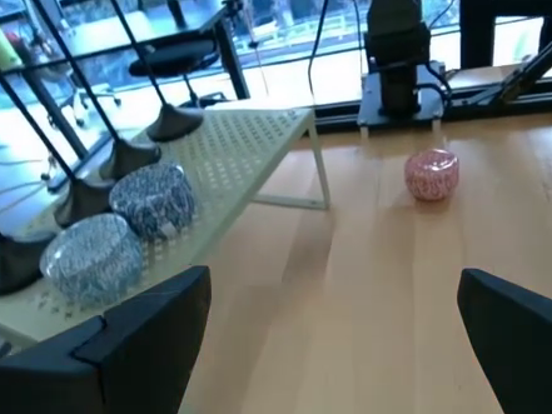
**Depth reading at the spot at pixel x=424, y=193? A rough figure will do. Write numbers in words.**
four hundred sixty-five millimetres

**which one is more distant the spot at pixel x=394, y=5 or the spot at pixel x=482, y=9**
the spot at pixel x=482, y=9

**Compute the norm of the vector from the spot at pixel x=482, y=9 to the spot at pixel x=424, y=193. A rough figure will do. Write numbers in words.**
five hundred ninety millimetres

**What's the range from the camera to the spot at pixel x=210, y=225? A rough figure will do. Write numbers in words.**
three hundred twenty-two millimetres

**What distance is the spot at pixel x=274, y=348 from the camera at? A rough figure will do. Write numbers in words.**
three hundred eighty millimetres

